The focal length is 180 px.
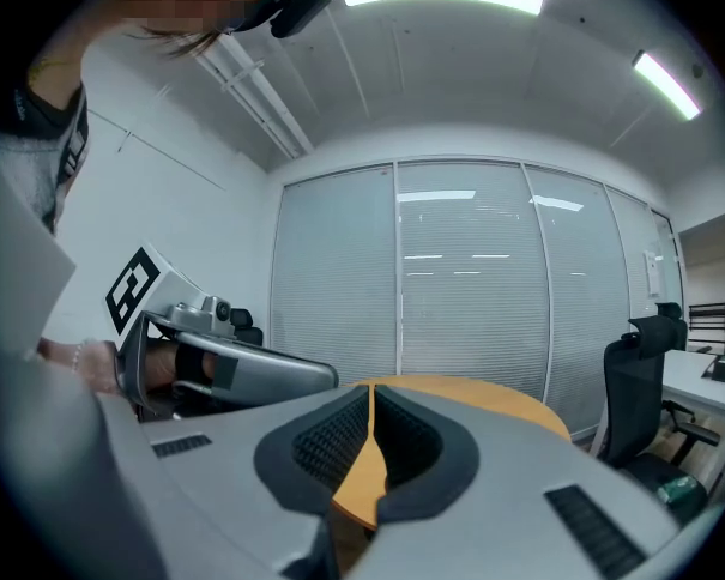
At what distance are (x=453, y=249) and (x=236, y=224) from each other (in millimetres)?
1768

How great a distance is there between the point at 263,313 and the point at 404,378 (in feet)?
4.092

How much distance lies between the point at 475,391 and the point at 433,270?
2.542 ft

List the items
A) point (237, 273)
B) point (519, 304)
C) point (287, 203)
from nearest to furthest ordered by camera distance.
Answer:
1. point (519, 304)
2. point (237, 273)
3. point (287, 203)

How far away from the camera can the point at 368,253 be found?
4.235 ft

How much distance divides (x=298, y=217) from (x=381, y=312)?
3.538 ft

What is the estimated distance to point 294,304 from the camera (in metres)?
1.403

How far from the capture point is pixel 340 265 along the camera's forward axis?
4.383 feet

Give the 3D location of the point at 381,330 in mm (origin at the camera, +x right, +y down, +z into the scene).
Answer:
(130, 275, 1209)

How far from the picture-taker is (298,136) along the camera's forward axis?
4.460 ft

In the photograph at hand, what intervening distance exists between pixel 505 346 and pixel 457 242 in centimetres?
78.1

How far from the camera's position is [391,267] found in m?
1.237

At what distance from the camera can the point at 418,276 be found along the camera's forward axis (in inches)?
46.55

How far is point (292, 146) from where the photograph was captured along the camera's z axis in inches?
58.84

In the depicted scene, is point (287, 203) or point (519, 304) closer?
point (519, 304)

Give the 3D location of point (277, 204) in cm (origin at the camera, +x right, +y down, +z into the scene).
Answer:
(-81.5, -81.9, 156.1)

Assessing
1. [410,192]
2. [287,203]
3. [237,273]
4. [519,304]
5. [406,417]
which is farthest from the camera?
[287,203]

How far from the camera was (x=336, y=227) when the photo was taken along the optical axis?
4.531 feet

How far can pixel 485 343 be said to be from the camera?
3.323 ft

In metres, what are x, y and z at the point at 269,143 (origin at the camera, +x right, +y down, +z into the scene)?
(-1.076, -1.673, 1.621)

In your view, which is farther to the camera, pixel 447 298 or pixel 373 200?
pixel 373 200

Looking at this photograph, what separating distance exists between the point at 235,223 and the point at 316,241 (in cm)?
77.2
